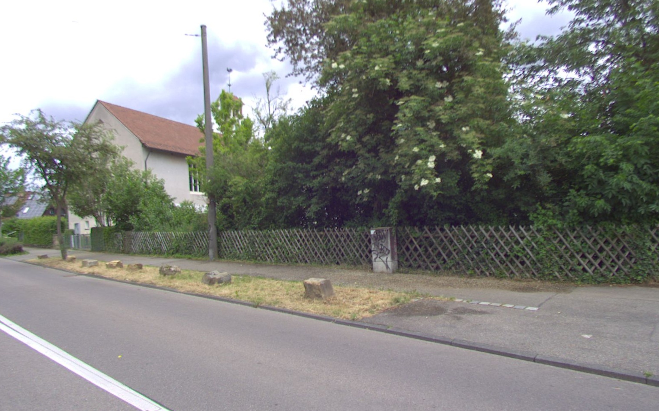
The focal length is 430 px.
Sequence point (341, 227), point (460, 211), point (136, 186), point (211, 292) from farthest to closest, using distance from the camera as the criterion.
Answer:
1. point (136, 186)
2. point (341, 227)
3. point (460, 211)
4. point (211, 292)

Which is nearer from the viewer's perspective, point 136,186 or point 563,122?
point 563,122

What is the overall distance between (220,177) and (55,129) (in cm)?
865

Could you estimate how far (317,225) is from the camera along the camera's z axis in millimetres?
14724

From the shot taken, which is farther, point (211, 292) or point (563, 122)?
point (211, 292)

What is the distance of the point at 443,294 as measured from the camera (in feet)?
26.3

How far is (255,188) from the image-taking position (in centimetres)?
1506

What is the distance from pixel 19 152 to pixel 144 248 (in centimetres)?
671

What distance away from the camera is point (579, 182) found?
923 cm

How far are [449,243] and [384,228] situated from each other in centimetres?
167

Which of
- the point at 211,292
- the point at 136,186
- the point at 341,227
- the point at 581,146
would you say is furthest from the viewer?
the point at 136,186

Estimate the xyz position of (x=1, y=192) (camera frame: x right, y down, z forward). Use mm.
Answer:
(-22853, -885, 30225)

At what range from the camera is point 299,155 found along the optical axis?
533 inches

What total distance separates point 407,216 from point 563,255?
384 cm

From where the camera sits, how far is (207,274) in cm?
1275

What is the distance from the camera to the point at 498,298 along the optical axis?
7.39m

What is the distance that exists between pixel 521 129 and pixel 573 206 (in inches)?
98.4

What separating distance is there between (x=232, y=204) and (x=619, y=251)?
12.6 metres

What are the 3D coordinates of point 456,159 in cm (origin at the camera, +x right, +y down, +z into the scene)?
(277, -97, 940)

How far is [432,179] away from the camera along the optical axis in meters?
10.9

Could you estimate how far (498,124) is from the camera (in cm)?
1025

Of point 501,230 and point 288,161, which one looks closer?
point 501,230

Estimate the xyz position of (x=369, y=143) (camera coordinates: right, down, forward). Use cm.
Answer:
(114, -175, 1250)
